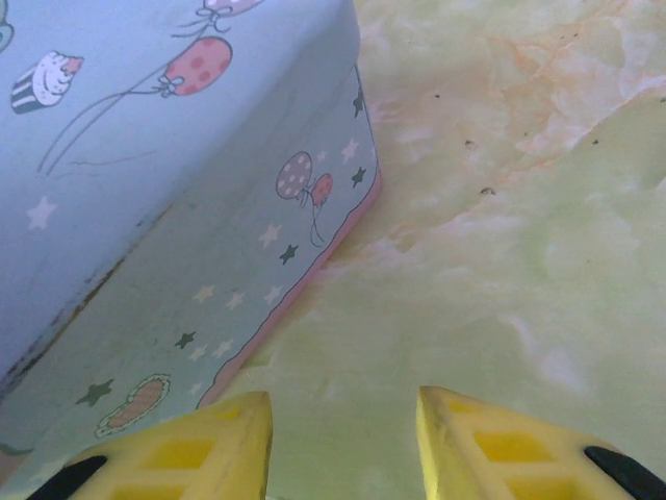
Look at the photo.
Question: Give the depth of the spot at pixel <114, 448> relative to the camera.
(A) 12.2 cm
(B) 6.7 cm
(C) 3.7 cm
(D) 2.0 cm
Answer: B

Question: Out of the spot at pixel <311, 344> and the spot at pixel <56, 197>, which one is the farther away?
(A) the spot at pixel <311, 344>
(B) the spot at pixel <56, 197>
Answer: A

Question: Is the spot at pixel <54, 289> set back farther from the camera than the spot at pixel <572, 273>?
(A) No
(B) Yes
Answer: A

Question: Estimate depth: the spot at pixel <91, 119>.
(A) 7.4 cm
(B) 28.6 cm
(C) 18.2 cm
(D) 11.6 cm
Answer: A

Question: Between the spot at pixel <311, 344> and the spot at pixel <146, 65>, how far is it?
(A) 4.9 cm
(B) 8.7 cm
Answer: B

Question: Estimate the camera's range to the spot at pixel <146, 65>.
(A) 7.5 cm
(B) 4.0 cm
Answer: A

